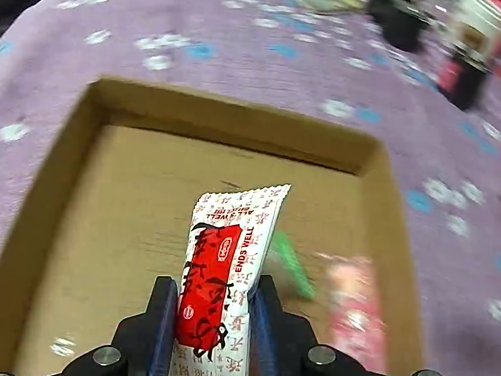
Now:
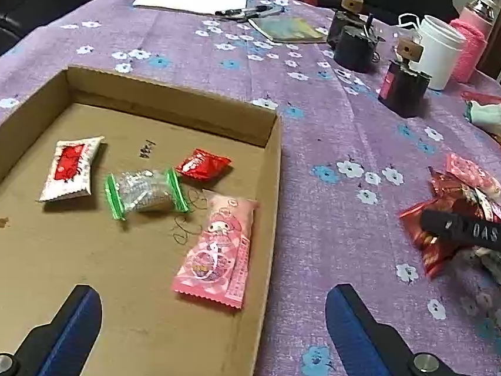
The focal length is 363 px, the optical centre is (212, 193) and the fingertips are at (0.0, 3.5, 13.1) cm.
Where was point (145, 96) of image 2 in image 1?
[206, 115]
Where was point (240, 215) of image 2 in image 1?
[371, 292]
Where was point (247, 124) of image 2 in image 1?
[339, 150]
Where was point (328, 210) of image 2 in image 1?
[431, 251]
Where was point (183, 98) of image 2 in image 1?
[258, 119]
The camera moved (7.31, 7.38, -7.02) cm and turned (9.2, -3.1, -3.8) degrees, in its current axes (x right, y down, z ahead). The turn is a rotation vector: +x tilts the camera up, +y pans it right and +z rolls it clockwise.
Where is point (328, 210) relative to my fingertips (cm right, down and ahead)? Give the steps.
Match in image 1: (431, 251)
Lens distortion: too large to triangulate
Depth by eye: about 27.7 cm
Right of the camera: about 9.2 cm
Down from the camera: about 1.4 cm
Offset = (right, down, depth) - fingertips = (9.2, 1.4, 27.7) - (0.0, 3.5, 13.1) = (9.2, -2.1, 14.6) cm
Between the fingers? no
